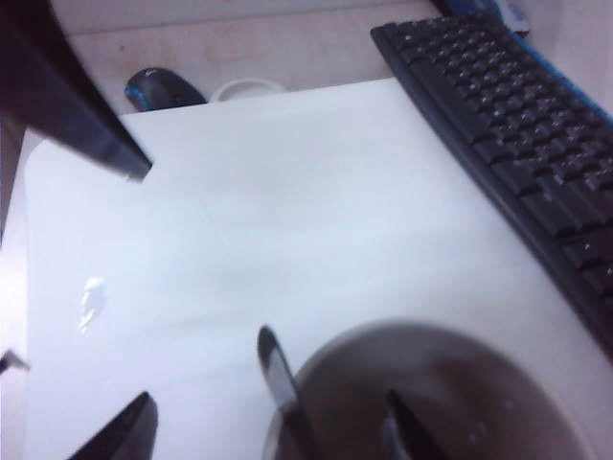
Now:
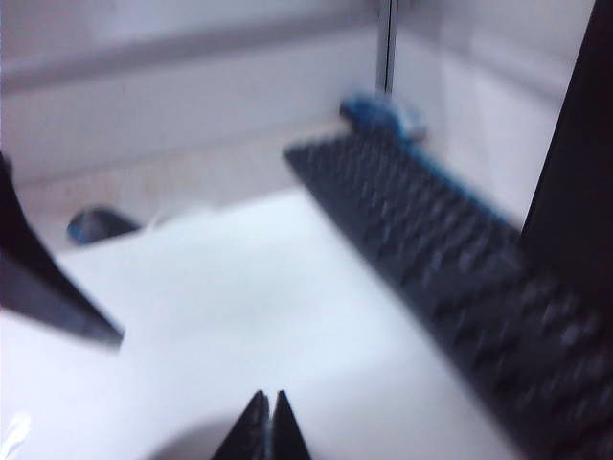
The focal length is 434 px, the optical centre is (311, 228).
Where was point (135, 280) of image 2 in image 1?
[208, 154]
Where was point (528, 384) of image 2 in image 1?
out of view
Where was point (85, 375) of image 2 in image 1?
[162, 247]
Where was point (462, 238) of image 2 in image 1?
[589, 154]
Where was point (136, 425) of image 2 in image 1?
[218, 307]
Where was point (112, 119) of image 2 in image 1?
out of view
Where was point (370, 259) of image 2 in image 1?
[477, 164]
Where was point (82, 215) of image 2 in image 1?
[140, 75]
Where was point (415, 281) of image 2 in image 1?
[533, 196]
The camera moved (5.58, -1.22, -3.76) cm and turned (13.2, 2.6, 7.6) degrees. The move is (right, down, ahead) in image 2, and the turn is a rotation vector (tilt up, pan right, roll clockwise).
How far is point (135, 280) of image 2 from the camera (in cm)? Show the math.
Same point in image 1: (208, 154)
Lens distortion: small
Without the rotation = (208, 154) rotated by (-13.2, -2.6, -7.6) degrees = (186, 270)
Shift in x = 186 - 135 = 51 px
Pixels from centre = 186 - 311 = -125 px
Depth = (focal length × move right - pixels from centre × move ahead) / shift = (434 × 5.58 - (-125) × (-3.76)) / 51 = (2421.72 - 470) / 51 = 1951.72 / 51 = 38.3 cm
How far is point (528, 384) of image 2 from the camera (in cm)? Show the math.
Same point in image 1: out of view, so can't triangulate
Estimated depth ≈ 26.6 cm
